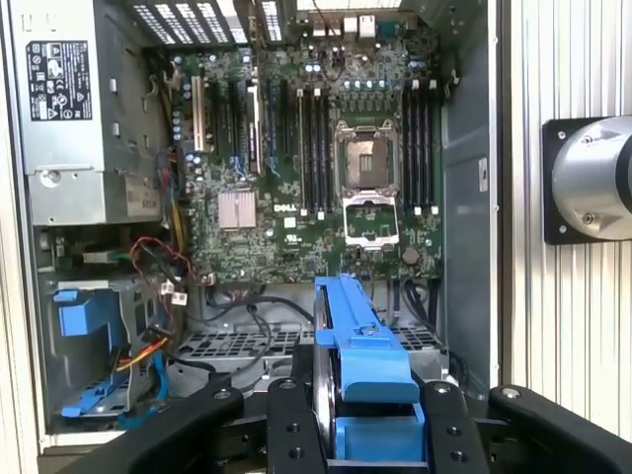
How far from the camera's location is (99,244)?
40.1cm

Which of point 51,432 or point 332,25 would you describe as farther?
point 332,25

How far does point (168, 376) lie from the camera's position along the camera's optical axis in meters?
0.397

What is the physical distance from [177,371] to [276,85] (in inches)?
13.48

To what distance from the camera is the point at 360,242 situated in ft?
1.570

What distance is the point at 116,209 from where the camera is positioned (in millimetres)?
345

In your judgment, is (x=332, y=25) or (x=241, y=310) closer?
(x=332, y=25)

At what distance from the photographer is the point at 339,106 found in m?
0.466

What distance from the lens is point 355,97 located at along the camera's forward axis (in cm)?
46.6

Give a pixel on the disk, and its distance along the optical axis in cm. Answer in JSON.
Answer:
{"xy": [357, 331], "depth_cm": 12.8}

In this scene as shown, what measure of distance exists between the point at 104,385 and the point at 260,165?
271 mm

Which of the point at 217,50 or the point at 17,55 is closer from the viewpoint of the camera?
the point at 17,55

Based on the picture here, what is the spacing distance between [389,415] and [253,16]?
1.348 feet

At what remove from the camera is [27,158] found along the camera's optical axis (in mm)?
322

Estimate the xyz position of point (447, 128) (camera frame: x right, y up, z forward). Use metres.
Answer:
(0.159, 0.136, 0.467)

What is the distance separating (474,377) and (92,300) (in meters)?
0.373

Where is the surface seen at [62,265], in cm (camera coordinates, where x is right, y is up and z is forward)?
(-23.1, -2.1, 35.5)

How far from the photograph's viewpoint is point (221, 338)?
1.568ft
